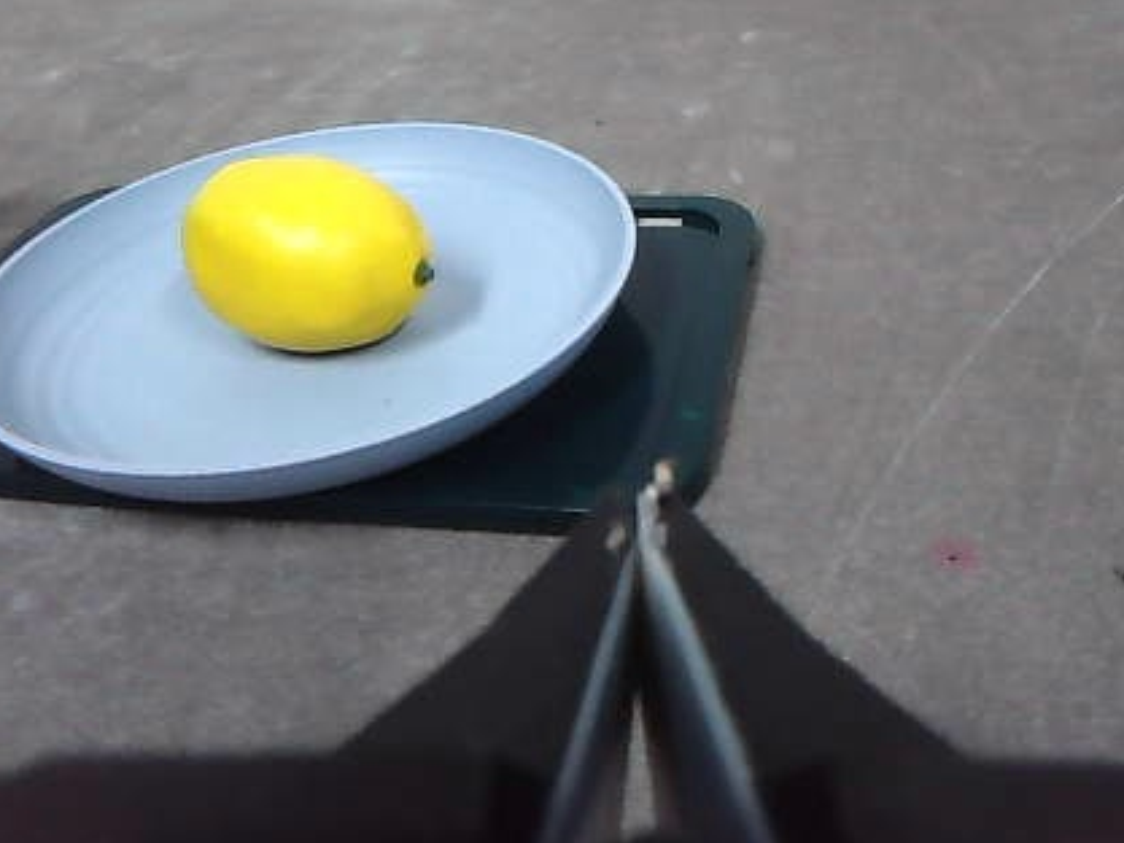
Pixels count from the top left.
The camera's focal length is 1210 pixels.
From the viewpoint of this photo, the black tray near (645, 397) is 34.1 centimetres away.
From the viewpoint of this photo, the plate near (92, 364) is 36.9 centimetres away.
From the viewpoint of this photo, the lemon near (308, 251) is 33.6 centimetres away.
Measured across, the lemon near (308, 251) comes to 7.1 centimetres.
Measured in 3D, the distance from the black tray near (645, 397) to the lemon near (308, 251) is 10.2 centimetres.
